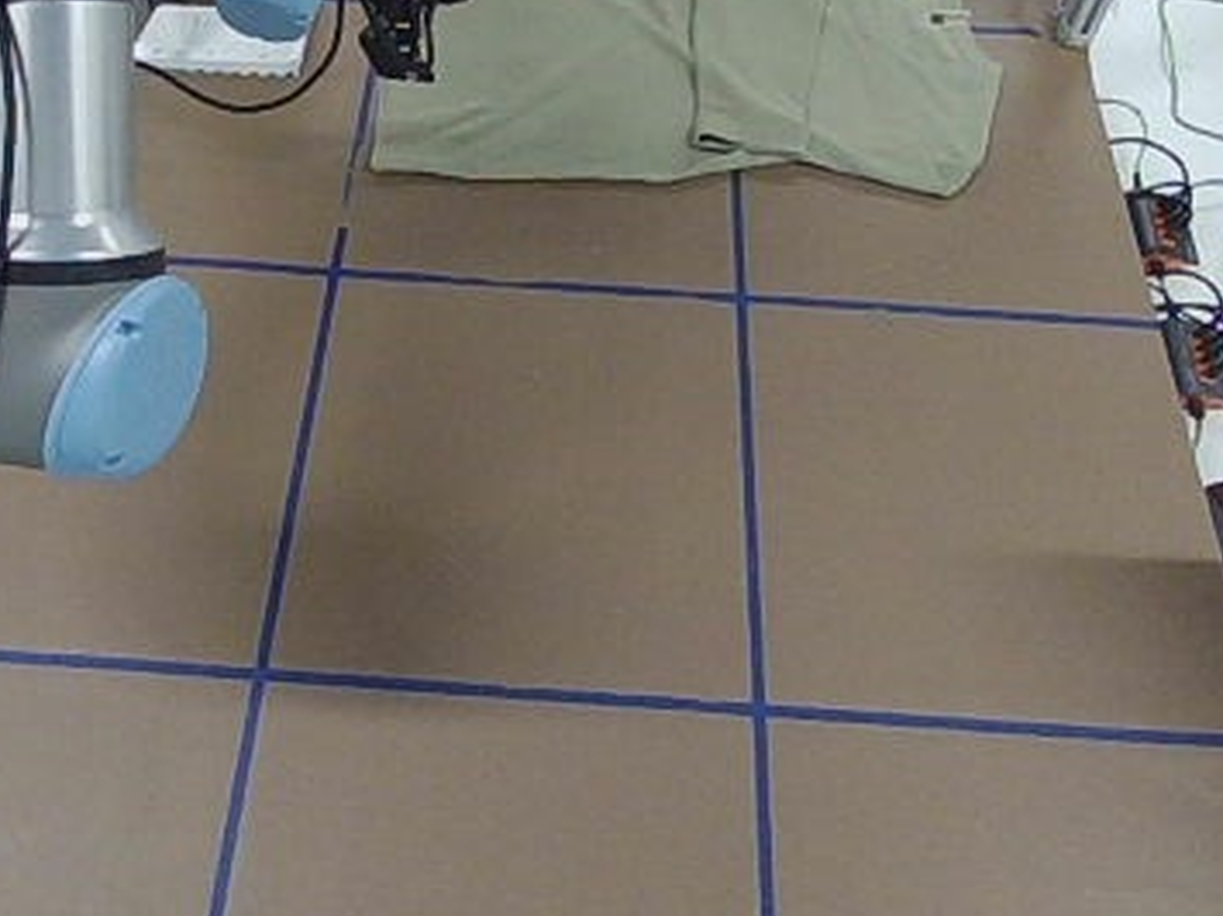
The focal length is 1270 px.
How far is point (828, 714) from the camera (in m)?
1.003
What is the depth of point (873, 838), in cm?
95.0
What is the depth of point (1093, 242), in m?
1.271
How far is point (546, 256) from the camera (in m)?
1.264
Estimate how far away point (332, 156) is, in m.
1.339
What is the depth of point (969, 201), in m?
1.307
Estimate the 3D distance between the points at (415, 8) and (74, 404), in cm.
59.2
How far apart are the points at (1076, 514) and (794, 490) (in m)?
0.243
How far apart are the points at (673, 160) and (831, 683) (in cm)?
56.6
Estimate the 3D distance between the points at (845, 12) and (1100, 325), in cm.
47.2
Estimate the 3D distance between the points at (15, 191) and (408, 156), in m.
0.685
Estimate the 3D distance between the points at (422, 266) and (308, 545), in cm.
31.1
